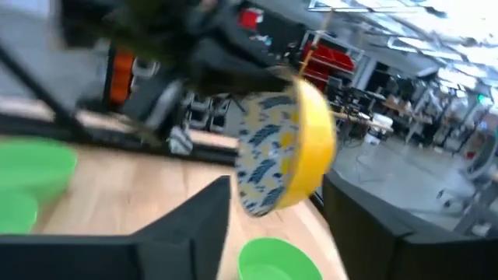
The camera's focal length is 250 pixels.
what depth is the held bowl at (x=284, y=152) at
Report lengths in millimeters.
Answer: 230
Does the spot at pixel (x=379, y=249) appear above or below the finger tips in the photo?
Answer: below
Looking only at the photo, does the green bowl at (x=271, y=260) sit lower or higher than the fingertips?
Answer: lower
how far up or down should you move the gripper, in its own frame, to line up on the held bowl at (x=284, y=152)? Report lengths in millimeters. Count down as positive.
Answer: 34
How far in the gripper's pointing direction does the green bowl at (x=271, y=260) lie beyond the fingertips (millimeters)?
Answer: 198
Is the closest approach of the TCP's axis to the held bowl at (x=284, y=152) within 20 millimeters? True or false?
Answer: false
